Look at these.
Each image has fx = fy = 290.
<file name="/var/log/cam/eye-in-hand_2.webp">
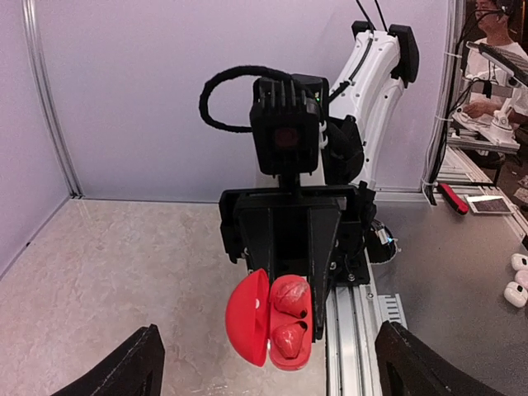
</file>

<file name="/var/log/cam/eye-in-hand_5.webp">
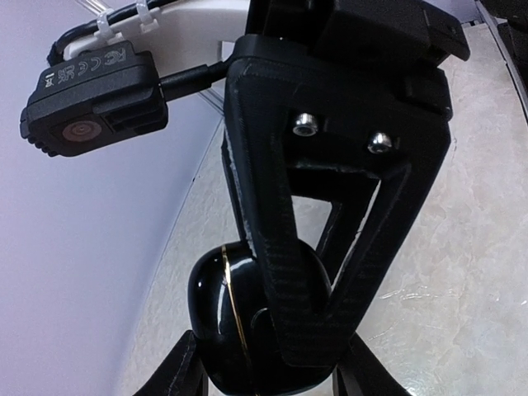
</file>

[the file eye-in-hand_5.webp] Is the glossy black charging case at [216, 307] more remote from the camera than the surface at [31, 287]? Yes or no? No
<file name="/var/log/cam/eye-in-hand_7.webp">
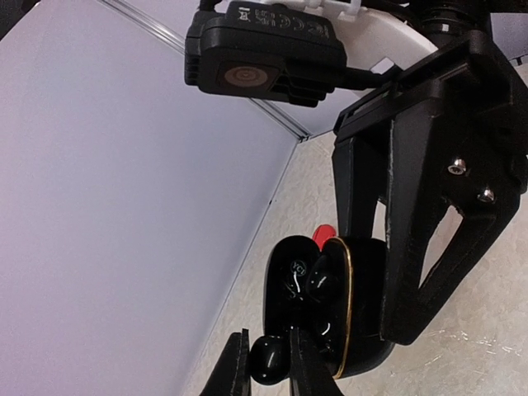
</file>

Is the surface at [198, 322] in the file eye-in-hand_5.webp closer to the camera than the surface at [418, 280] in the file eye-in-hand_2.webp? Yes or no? Yes
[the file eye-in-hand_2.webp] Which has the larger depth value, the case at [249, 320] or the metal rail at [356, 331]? The metal rail
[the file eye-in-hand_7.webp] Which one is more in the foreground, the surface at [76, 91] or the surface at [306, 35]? The surface at [306, 35]
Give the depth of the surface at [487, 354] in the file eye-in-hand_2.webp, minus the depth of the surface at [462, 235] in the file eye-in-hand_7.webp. 22.1 centimetres
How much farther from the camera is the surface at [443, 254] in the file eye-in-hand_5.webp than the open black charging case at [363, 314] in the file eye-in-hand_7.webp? 16.0 centimetres
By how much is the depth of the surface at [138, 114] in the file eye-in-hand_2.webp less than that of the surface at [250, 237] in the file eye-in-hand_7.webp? 15.5 centimetres
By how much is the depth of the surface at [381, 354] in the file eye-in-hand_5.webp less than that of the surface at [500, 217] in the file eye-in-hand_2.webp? 33.8 centimetres
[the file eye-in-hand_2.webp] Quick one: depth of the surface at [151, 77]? 60.5 centimetres
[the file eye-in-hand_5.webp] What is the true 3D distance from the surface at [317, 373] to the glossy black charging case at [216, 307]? 3.8 centimetres
